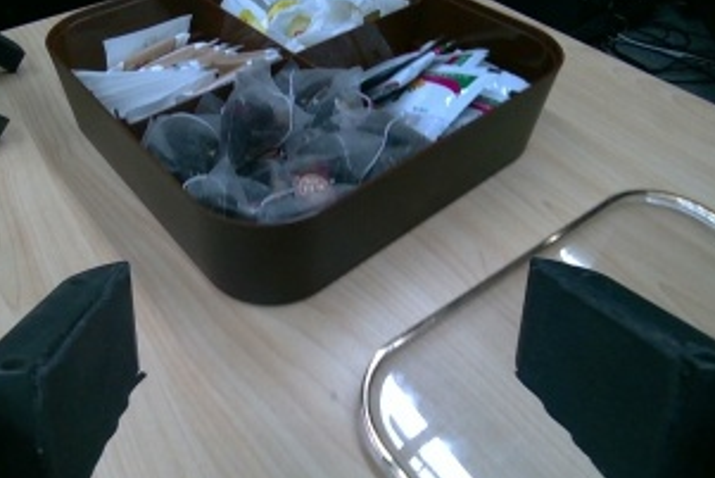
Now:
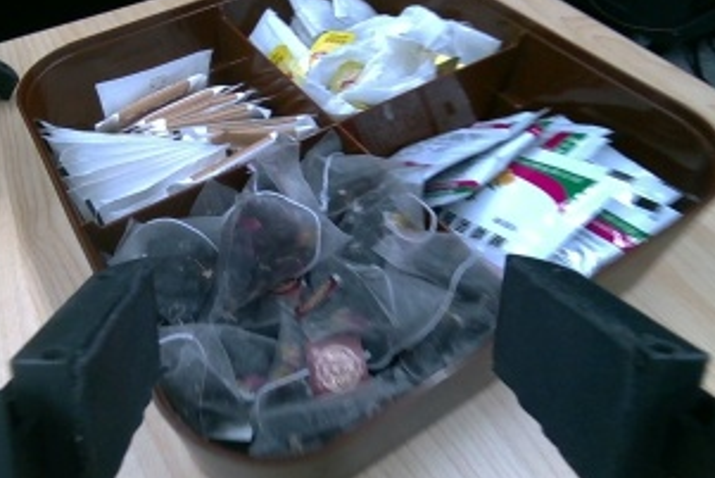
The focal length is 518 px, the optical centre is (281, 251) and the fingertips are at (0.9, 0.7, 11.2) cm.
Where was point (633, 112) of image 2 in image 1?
[505, 41]
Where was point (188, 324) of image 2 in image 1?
[206, 173]
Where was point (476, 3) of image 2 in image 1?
out of view
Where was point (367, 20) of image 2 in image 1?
out of view
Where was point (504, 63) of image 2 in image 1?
[413, 14]
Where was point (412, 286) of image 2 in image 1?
[358, 139]
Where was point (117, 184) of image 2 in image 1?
[136, 98]
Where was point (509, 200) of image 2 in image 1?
[422, 96]
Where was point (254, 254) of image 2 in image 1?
[246, 129]
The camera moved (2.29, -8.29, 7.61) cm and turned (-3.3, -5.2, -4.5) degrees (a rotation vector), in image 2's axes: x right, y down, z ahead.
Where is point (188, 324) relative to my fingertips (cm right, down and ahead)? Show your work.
Same point in image 1: (206, 173)
Lens distortion: small
With the camera's turn undone = (206, 173) rotated by (3.3, 5.2, 4.5) degrees = (260, 139)
Parallax in y = 139 - 324 = -185 px
Pixels from centre = 139 - 251 = -112 px
Depth = (focal length * move down - pixels from centre * move ahead) / parallax = (518 * (-8.29) - (-112) * 7.61) / (-185) = (-4294.22 - (-852.32)) / (-185) = -3441.9 / (-185) = 18.6 cm
Right of the camera = (x - centre x) * depth / focal length = (188 - 281) * 18.6 / 518 = -3.3 cm
Down from the camera = (y - centre y) * depth / focal length = (324 - 251) * 18.6 / 518 = 2.6 cm
Offset = (right, down, depth) - fingertips = (-3.3, 2.6, 18.6) - (0.9, 0.7, 11.2) = (-4.2, 1.9, 7.4) cm
Between the fingers? no
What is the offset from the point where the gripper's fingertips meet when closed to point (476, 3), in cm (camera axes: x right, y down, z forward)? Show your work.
Same point in image 1: out of view, so can't triangulate
Estimated depth ~ 30.2 cm
Right of the camera = (x - centre x) * depth / focal length = (476 - 281) * 30.2 / 518 = 11.4 cm
Down from the camera = (y - centre y) * depth / focal length = (3 - 251) * 30.2 / 518 = -14.5 cm
Offset = (right, down, depth) - fingertips = (11.4, -14.5, 30.2) - (0.9, 0.7, 11.2) = (10.5, -15.2, 19.0) cm
Between the fingers? no
